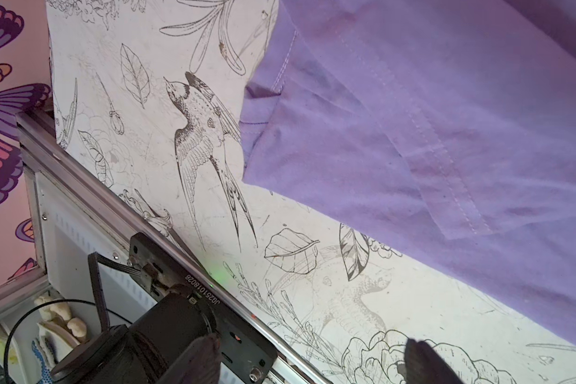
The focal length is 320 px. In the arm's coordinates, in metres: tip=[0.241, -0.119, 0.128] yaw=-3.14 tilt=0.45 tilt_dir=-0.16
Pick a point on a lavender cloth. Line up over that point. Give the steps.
Lavender cloth: at (427, 117)
Spot straight below the gripper: (395, 192)
Offset right in the image ≈ 0.013 m
Offset up in the image ≈ 0.045 m
Image right, in the arm's axes = (cos(yaw), sin(yaw)) = (cos(-3.14), sin(-3.14)) = (-1.000, -0.002)
Image up, in the arm's axes = (-sin(yaw), cos(yaw)) = (0.002, -1.000)
Move = offset right × image right + offset up × image up = 0.013 × (-1.000, -0.002) + 0.045 × (0.002, -1.000) = (-0.013, -0.045) m
Target = tip + move = (0.241, -0.119) + (-0.013, -0.045) = (0.228, -0.164) m
Distance to move = √((-0.013)² + (-0.045)²) = 0.047 m
Lined up before the move (within 0.02 m)? 0.047 ≥ 0.02, so no
